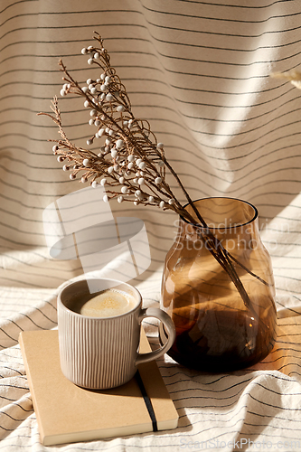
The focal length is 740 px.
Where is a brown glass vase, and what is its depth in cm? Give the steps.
Location: (221, 288)
Opposite edges: (219, 198), (221, 370)
Span in pixels = √((221 - 219)² + (370 - 198)²) = 172 px
Real span ≈ 17.7 cm
Depth = focal length × real span / span in pixels = 740 × 17.7 / 172 = 76.2 cm
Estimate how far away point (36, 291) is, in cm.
102.0
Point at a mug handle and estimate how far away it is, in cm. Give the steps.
Location: (168, 330)
Opposite edges: (152, 360), (161, 309)
Span in pixels = √((161 - 152)² + (360 - 309)²) = 52 px
Real span ≈ 5.1 cm
Depth = focal length × real span / span in pixels = 740 × 5.1 / 52 = 72.6 cm
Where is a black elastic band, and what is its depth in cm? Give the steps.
Location: (146, 400)
Opposite edges: (136, 371), (157, 430)
Span in pixels = √((157 - 136)² + (430 - 371)²) = 63 px
Real span ≈ 6.1 cm
Depth = focal length × real span / span in pixels = 740 × 6.1 / 63 = 71.7 cm
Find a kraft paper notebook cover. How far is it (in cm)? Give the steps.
Location: (89, 405)
Opposite edges: (28, 380), (176, 423)
Span in pixels = √((176 - 28)² + (423 - 380)²) = 154 px
Real span ≈ 15.1 cm
Depth = focal length × real span / span in pixels = 740 × 15.1 / 154 = 72.6 cm
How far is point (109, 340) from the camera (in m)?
0.716
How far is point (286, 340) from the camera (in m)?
0.860
